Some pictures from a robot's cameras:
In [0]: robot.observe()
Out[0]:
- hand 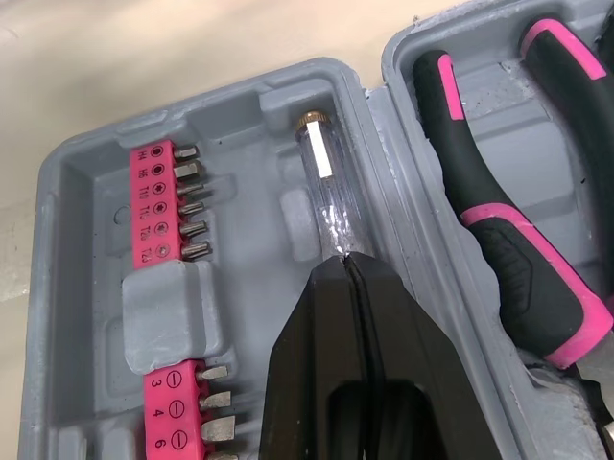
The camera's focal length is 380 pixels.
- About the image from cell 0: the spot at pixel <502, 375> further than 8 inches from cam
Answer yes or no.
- No.
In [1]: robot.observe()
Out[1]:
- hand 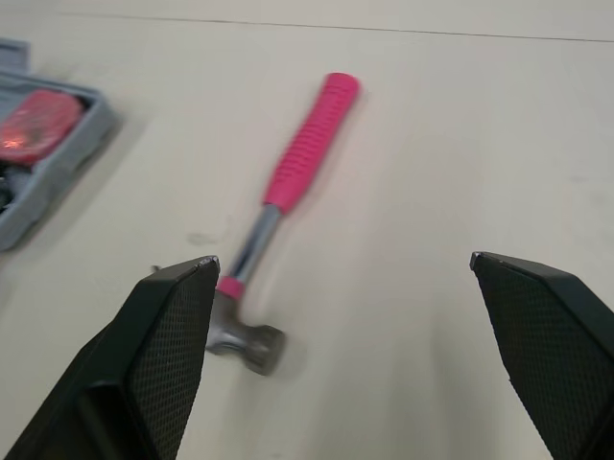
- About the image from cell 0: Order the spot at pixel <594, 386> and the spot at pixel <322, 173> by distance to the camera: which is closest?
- The spot at pixel <594, 386>.
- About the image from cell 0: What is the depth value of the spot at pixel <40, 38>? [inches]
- 7.7 inches.
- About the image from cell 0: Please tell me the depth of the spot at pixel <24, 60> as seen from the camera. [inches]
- 7.6 inches.
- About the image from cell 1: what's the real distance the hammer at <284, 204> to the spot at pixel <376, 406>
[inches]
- 4.1 inches.
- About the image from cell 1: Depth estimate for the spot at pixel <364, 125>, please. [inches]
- 8.8 inches.
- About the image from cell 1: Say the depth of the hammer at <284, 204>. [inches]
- 7.7 inches.
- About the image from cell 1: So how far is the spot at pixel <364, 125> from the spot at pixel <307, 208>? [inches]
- 2.5 inches.
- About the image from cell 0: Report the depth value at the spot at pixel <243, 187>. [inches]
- 5.1 inches.
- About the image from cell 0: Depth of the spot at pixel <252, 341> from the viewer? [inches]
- 4.4 inches.
